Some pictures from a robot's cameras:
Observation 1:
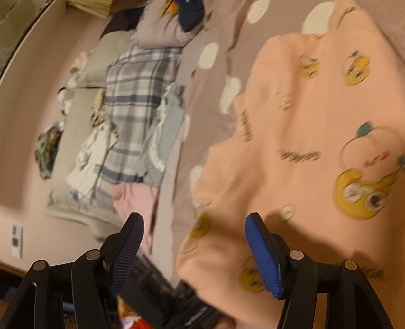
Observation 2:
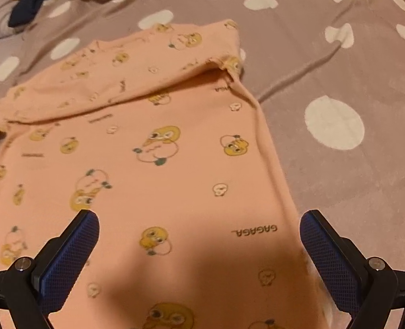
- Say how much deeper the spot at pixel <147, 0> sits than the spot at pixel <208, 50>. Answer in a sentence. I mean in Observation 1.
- Along the optical axis, the spot at pixel <147, 0> is offset behind the spot at pixel <208, 50> by 631 mm.
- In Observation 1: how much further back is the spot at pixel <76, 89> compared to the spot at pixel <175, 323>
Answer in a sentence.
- How much farther the spot at pixel <76, 89> is than the spot at pixel <175, 323> from the camera: 809 mm.
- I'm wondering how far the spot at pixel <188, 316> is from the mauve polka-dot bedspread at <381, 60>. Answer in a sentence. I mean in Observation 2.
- The spot at pixel <188, 316> lies at a distance from the mauve polka-dot bedspread at <381, 60> of about 373 mm.
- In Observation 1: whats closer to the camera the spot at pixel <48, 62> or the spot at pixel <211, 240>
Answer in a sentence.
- For the spot at pixel <48, 62> versus the spot at pixel <211, 240>, closer to the camera is the spot at pixel <211, 240>.
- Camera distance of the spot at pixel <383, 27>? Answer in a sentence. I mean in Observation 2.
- The spot at pixel <383, 27> sits 292 mm from the camera.
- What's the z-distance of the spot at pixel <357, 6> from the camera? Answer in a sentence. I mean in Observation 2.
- The z-distance from the camera to the spot at pixel <357, 6> is 326 mm.
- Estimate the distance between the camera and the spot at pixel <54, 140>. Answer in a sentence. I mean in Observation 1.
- The spot at pixel <54, 140> lies at roughly 817 mm from the camera.
